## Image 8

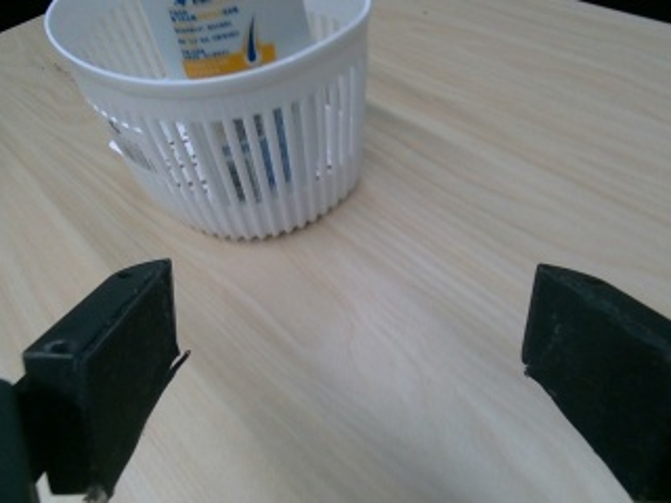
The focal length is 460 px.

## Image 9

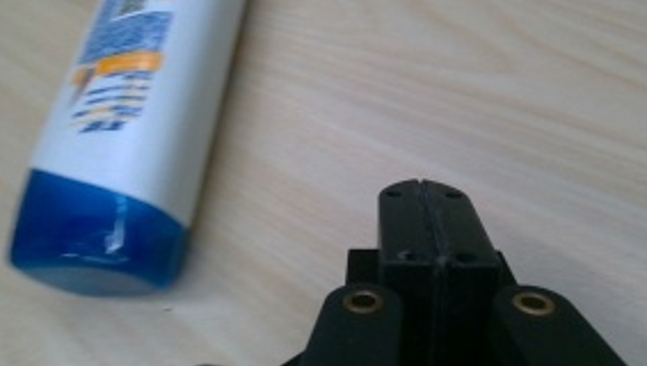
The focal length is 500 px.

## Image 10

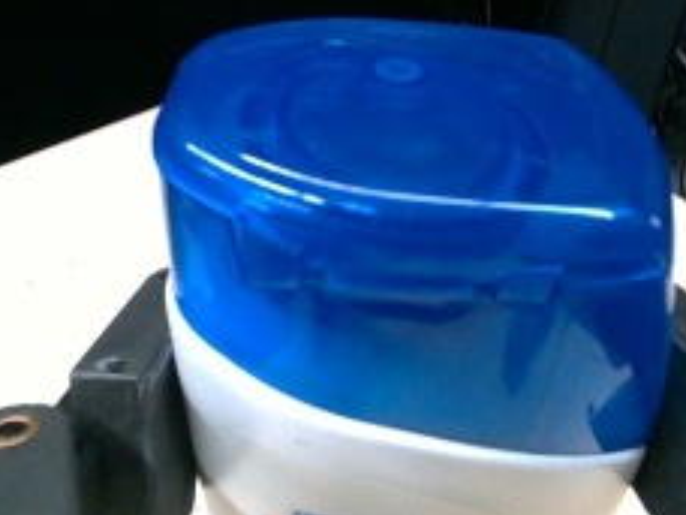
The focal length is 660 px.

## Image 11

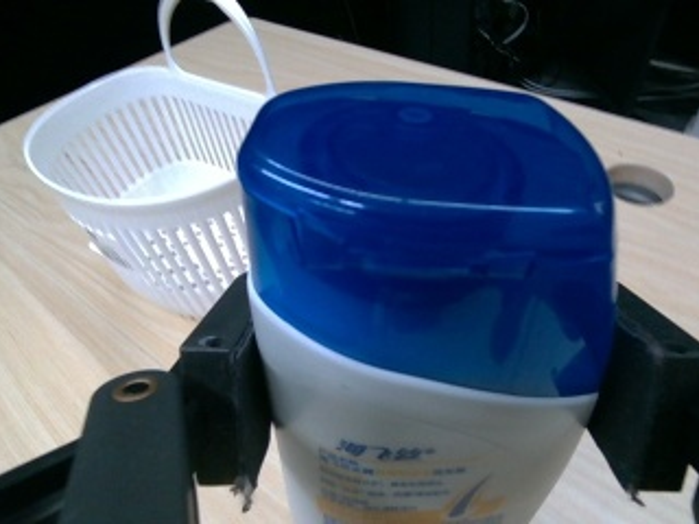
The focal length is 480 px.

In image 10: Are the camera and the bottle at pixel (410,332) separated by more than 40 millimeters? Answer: Yes
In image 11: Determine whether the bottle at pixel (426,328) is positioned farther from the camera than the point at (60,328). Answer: No
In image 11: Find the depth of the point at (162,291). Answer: It's roughly 276 millimeters from the lens.
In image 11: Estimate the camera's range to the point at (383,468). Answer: Roughly 72 millimeters from the viewpoint.
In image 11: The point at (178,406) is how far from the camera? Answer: Its depth is about 63 millimeters.
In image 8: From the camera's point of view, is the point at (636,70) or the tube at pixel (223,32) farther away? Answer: The point at (636,70) is the more distant one.
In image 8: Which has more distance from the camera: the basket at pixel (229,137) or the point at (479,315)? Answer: The point at (479,315) sits farther back.
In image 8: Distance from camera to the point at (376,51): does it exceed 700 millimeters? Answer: No
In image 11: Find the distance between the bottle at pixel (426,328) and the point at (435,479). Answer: Straight line: 28 millimeters.
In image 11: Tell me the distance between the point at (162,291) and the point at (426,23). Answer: Close to 1307 millimeters.
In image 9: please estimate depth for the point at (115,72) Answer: Around 165 millimeters.
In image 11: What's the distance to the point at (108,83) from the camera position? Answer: The depth is 313 millimeters.
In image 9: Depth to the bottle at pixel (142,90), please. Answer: About 160 millimeters from the camera.
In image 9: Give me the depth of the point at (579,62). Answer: The camera is 164 millimeters from the point at (579,62).
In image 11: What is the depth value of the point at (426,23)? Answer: 1333 millimeters, roughly.
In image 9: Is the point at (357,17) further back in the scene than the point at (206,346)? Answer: Yes
